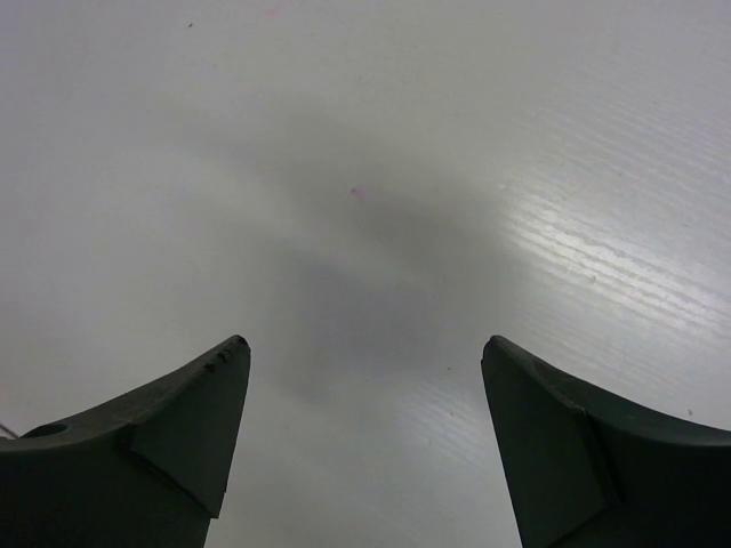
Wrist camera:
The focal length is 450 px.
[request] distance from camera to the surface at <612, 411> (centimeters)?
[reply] Approx. 8.3 cm.
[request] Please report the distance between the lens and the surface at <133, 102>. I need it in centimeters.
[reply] Approx. 27.2 cm.
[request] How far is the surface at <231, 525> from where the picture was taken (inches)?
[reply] Approx. 11.3 in.
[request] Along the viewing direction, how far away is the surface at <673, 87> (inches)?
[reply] Approx. 8.0 in.
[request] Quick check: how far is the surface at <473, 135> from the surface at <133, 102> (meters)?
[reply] Approx. 0.203 m.
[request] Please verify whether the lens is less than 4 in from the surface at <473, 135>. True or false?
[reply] False.
